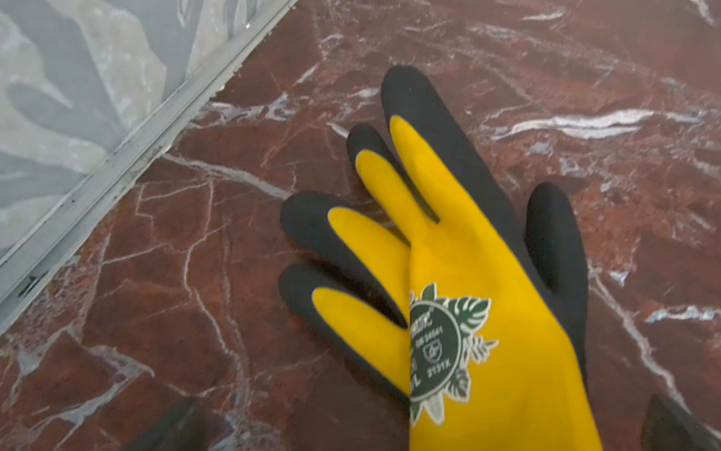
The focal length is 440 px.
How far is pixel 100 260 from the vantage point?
8.58 inches

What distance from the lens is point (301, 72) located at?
28.2 centimetres

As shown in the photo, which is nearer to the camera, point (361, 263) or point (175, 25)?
point (361, 263)

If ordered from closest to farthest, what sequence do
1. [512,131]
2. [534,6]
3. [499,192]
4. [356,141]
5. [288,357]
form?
[499,192]
[288,357]
[356,141]
[512,131]
[534,6]

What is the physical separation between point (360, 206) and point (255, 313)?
6.4 centimetres

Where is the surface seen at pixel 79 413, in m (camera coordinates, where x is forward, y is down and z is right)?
(0.182, 0.061, -0.097)

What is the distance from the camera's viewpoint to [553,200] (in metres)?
0.178

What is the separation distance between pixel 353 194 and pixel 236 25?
0.848 ft

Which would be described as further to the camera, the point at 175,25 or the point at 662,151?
the point at 175,25

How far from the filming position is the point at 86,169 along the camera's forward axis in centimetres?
31.5

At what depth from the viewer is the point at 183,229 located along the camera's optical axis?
22.3 cm

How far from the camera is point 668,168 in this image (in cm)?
21.2

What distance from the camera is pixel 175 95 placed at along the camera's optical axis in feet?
1.180

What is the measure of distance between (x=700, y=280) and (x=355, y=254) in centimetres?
14.9

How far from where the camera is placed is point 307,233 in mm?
193

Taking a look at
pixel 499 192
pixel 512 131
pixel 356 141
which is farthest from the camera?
pixel 512 131

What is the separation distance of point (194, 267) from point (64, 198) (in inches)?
5.99

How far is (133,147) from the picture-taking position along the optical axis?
33.1 centimetres

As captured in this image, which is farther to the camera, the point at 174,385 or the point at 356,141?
the point at 356,141

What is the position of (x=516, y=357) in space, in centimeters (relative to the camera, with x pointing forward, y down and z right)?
(13.0, 3.6, 4.7)

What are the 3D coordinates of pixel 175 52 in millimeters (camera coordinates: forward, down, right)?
(353, -126, -140)

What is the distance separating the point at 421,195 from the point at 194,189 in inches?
4.90

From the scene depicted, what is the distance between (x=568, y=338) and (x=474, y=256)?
3.8 centimetres
